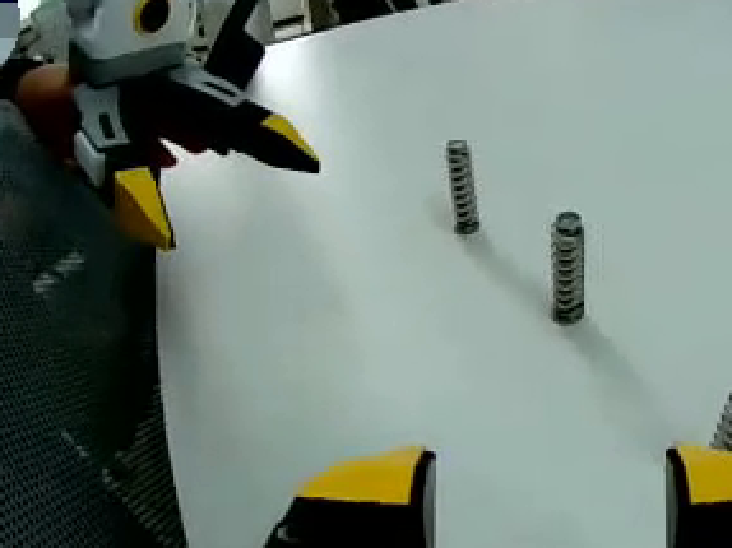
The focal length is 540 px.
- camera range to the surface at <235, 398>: 10.4 in.
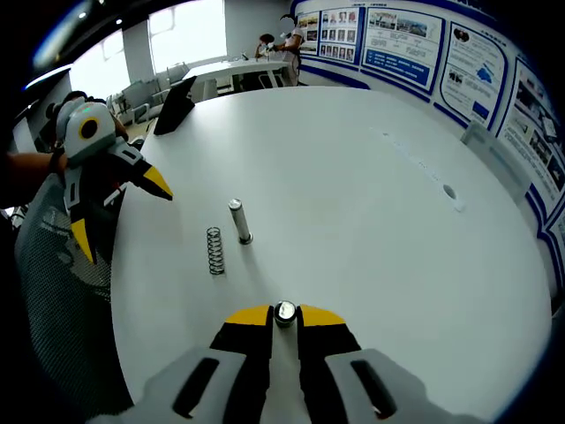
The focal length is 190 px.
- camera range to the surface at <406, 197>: 10.0 in.
